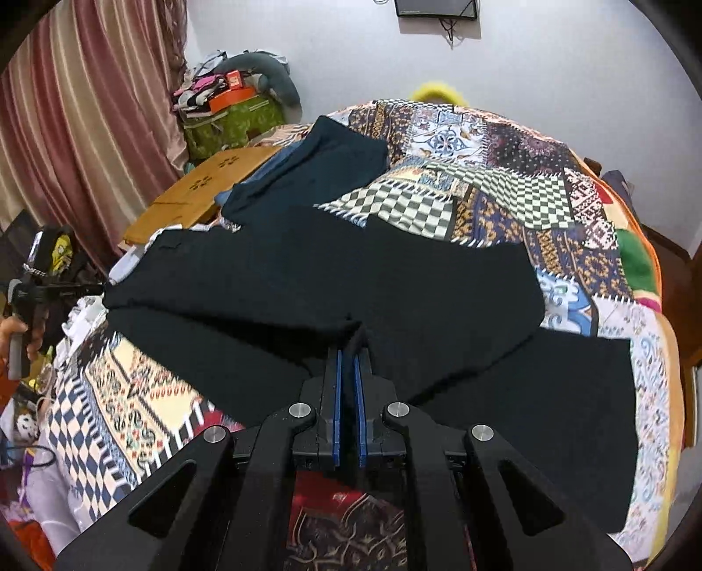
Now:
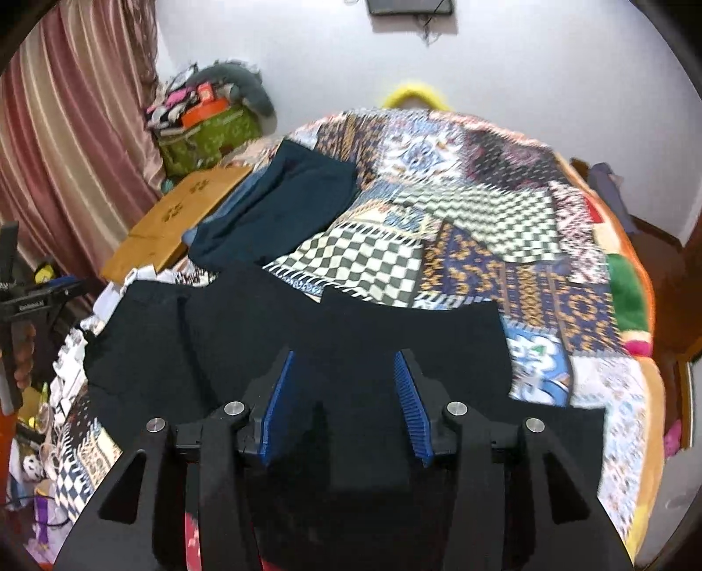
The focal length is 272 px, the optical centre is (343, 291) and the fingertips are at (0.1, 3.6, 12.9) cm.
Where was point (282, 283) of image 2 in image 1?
[329, 215]
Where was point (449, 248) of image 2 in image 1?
[477, 205]
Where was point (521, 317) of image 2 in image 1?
[544, 265]
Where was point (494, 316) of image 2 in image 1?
[522, 255]
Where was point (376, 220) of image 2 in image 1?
[411, 179]
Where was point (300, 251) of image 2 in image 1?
[340, 201]
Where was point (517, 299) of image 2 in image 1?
[538, 253]
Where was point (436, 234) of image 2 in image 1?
[465, 193]
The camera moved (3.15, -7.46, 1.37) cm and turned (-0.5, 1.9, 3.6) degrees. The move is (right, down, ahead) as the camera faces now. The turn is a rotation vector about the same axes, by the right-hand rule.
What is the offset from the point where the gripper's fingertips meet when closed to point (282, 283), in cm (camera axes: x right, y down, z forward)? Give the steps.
Same point in image 1: (329, 215)
Lens distortion: small
With the camera's turn undone = (329, 215) rotated by (0.5, -1.9, -3.6) degrees = (315, 214)
Parallax in y = 214 − 283 = -69 px
Pixels from centre = 214 − 291 = -77 px
Depth = (focal length × move down − pixels from centre × move ahead) ÷ parallax = (272 × (-7.46) − (-77) × 1.37) ÷ (-69) = (-2029.12 − (-105.49)) ÷ (-69) = -1923.63 ÷ (-69) = 27.9 cm
Right of the camera = (x − centre x) × depth ÷ focal length = (282 − 343) × 27.9 ÷ 272 = -6.3 cm
Down from the camera = (y − centre y) × depth ÷ focal length = (283 − 291) × 27.9 ÷ 272 = -0.8 cm
Offset = (right, down, depth) − fingertips = (-6.3, -0.8, 27.9) − (0.1, 3.6, 12.9) = (-6.4, -4.4, 15.0) cm
Would the fingertips close on that exact spot? no
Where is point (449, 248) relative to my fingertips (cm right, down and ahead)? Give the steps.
Same point in image 1: (477, 205)
Lens distortion: too large to triangulate
Depth ≈ 30.5 cm
Right of the camera ≈ 12.7 cm
Down from the camera ≈ -5.2 cm
Offset = (right, down, depth) − fingertips = (12.7, -5.2, 30.5) − (0.1, 3.6, 12.9) = (12.6, -8.8, 17.6) cm
Would the fingertips close on that exact spot? no
